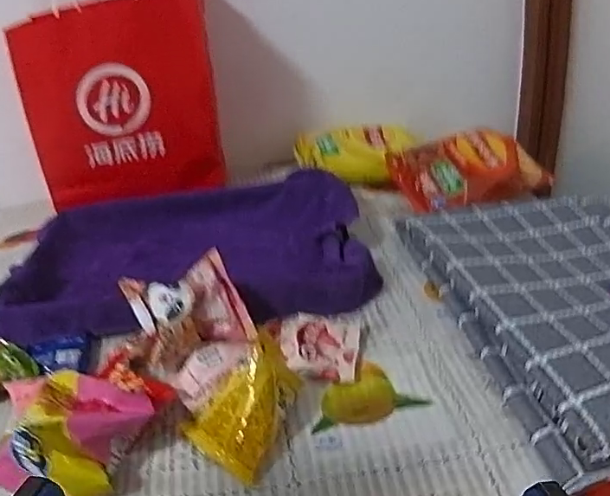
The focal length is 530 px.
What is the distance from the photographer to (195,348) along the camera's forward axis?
382 millimetres

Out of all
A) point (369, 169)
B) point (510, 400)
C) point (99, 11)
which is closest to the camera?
point (510, 400)

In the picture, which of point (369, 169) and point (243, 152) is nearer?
point (369, 169)

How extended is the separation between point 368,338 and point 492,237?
0.566 ft

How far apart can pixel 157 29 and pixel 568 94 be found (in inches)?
22.42

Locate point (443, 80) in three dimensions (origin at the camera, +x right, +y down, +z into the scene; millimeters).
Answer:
(202, -252, 744)

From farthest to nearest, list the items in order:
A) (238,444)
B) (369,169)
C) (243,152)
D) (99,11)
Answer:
(243,152) → (369,169) → (99,11) → (238,444)

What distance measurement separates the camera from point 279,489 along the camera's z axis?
29.5cm

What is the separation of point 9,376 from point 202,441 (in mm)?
175

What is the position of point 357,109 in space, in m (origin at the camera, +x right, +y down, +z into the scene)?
(0.075, -0.201, 0.750)

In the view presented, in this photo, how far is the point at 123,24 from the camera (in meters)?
0.526

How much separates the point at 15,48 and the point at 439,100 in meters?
0.578

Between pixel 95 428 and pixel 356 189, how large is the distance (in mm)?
463

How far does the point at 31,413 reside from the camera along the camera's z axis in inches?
11.02

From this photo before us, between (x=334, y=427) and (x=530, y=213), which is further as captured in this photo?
(x=530, y=213)

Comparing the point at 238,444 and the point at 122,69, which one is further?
the point at 122,69

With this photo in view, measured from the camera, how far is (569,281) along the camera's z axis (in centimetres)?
43.1

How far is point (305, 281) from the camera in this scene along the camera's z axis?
1.410ft

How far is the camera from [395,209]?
2.014 ft

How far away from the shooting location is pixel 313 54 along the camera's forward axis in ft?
2.285

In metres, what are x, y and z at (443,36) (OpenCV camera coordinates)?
(0.196, -0.308, 0.708)

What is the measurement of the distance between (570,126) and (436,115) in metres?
0.206

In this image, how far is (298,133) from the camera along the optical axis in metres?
0.753
